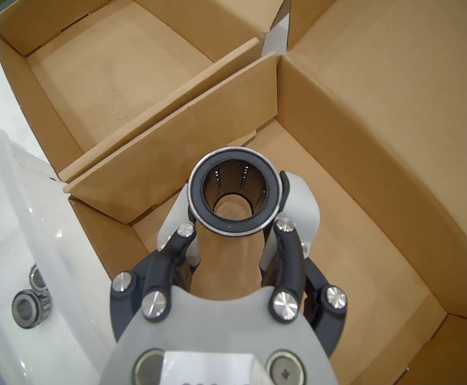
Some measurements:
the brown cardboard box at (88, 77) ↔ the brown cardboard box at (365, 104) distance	12.6 in
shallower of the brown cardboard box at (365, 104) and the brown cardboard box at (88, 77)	the brown cardboard box at (365, 104)
